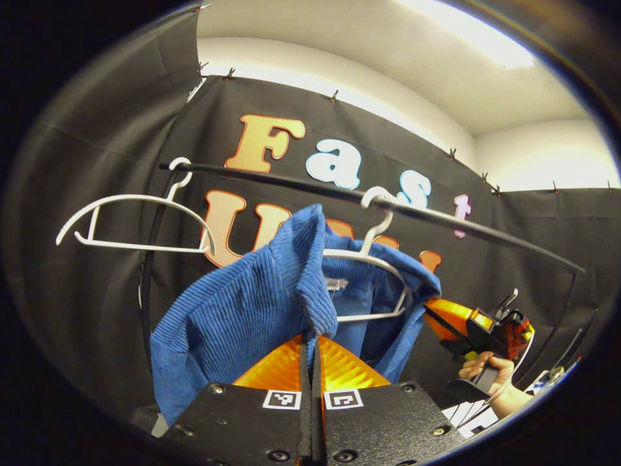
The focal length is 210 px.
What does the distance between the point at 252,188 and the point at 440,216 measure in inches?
25.73

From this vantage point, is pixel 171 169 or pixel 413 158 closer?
pixel 171 169

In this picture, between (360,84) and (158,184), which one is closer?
(158,184)

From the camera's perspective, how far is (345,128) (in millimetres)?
824

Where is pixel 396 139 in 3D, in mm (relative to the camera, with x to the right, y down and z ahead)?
(409, -511, 845)

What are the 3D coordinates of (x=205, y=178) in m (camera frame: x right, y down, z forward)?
(-0.401, -0.237, 0.701)

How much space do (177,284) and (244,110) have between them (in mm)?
874

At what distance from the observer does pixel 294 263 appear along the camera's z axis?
0.18m

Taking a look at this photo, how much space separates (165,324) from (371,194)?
0.825ft

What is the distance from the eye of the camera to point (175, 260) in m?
0.69

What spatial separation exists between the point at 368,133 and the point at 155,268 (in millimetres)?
1123

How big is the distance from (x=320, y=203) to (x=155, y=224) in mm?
567

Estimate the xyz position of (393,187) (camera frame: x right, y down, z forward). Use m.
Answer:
(0.346, -0.217, 0.806)

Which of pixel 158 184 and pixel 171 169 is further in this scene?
pixel 158 184

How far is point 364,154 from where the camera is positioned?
0.82m

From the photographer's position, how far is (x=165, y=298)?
0.67m

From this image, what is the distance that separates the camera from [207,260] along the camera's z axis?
0.71 meters

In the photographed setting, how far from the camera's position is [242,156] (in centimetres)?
72.8

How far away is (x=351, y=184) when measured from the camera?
2.606 ft

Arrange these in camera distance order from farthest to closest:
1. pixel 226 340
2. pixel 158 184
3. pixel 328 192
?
1. pixel 158 184
2. pixel 328 192
3. pixel 226 340

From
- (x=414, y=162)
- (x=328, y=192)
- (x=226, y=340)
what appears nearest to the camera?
(x=226, y=340)

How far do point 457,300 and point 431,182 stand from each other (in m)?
0.66

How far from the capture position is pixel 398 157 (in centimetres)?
83.0
